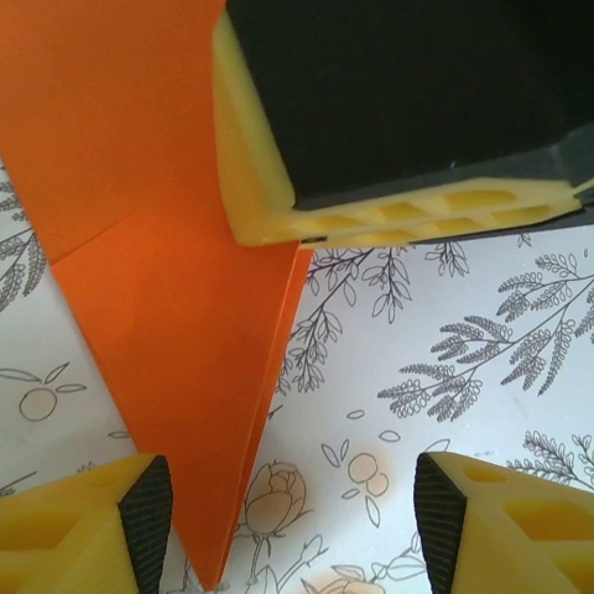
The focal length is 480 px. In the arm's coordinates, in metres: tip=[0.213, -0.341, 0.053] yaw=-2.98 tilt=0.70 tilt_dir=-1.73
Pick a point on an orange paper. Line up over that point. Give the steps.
Orange paper: pixel (94, 99)
Spot straight below the gripper: (257, 454)
Gap right in the image ~ -0.047 m
Gap up in the image ~ 0.097 m
Image right, in the arm's axes = (cos(yaw), sin(yaw)) = (cos(-2.98), sin(-2.98)) = (-0.987, -0.161)
Image up, in the arm's axes = (-sin(yaw), cos(yaw)) = (0.161, -0.987)
Move = gap right * image right + gap up * image up = -0.047 * (-0.987, -0.161) + 0.097 * (0.161, -0.987) = (0.062, -0.088) m
Target = tip + move = (0.213, -0.341) + (0.062, -0.088) = (0.275, -0.429) m
Distance to move = sqrt(0.062**2 + (-0.088)**2) = 0.108 m
Already lined up (within 0.02 m)? 0.108 >= 0.02, so no
